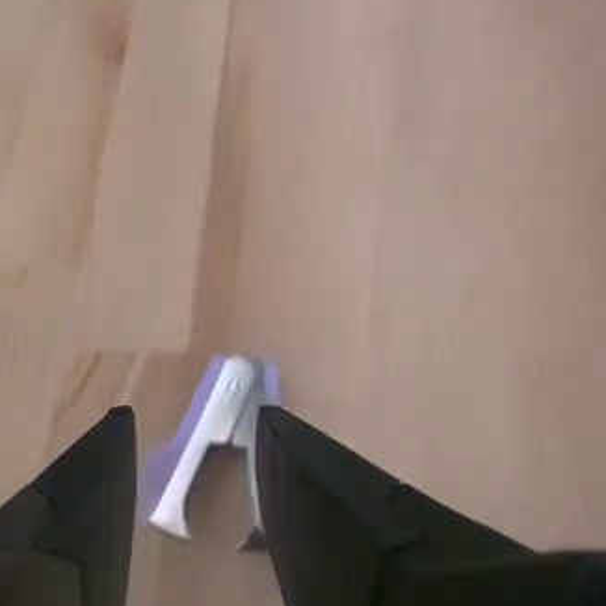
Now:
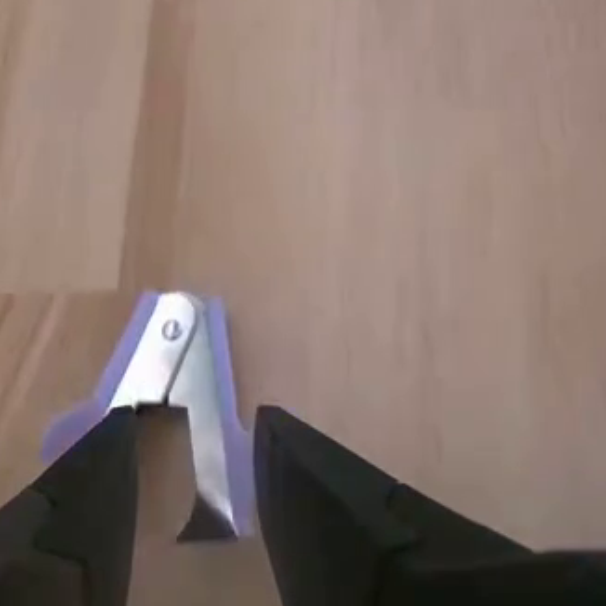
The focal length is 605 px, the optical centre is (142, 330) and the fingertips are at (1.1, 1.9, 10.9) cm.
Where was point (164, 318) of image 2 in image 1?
[229, 377]
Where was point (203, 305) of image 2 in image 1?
[260, 368]
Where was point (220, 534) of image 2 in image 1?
[263, 543]
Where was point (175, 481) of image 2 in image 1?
[236, 504]
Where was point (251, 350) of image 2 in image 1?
[301, 404]
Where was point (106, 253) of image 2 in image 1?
[180, 322]
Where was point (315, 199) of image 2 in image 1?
[350, 285]
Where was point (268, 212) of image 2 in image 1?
[313, 294]
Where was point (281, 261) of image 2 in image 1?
[323, 333]
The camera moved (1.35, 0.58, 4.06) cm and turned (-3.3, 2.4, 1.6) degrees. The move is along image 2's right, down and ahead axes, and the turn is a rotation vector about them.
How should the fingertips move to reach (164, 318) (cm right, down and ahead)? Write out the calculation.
Same point in image 1: (229, 377)
Lens distortion: small
Without the rotation = (229, 377) rotated by (3.3, -2.4, -1.6) degrees = (204, 340)
Shift in x = 204 − 164 = 40 px
Pixels from centre = 204 − 142 = 62 px
Depth = (focal length × move right − pixels from centre × move ahead) ÷ shift = (605 × 1.35 − 62 × 4.06) ÷ 40 = (816.75 − 251.72) ÷ 40 = 565.03 ÷ 40 = 14.1 cm
Right of the camera = (x − centre x) × depth ÷ focal length = (164 − 142) × 14.1 ÷ 605 = 0.5 cm
Down from the camera = (y − centre y) × depth ÷ focal length = (318 − 330) × 14.1 ÷ 605 = -0.3 cm
Offset = (right, down, depth) − fingertips = (0.5, -0.3, 14.1) − (1.1, 1.9, 10.9) = (-0.6, -2.2, 3.2) cm
Between the fingers? no
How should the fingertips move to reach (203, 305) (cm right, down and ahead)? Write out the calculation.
Same point in image 1: (260, 368)
Lens distortion: small
Without the rotation = (260, 368) rotated by (3.3, -2.4, -1.6) degrees = (234, 330)
Shift in x = 234 − 203 = 31 px
Pixels from centre = 234 − 142 = 92 px
Depth = (focal length × move right − pixels from centre × move ahead) ÷ shift = (605 × 1.35 − 92 × 4.06) ÷ 31 = (816.75 − 373.52) ÷ 31 = 443.23 ÷ 31 = 14.3 cm
Right of the camera = (x − centre x) × depth ÷ focal length = (203 − 142) × 14.3 ÷ 605 = 1.4 cm
Down from the camera = (y − centre y) × depth ÷ focal length = (305 − 330) × 14.3 ÷ 605 = -0.6 cm
Offset = (right, down, depth) − fingertips = (1.4, -0.6, 14.3) − (1.1, 1.9, 10.9) = (0.3, -2.5, 3.4) cm
Between the fingers? no
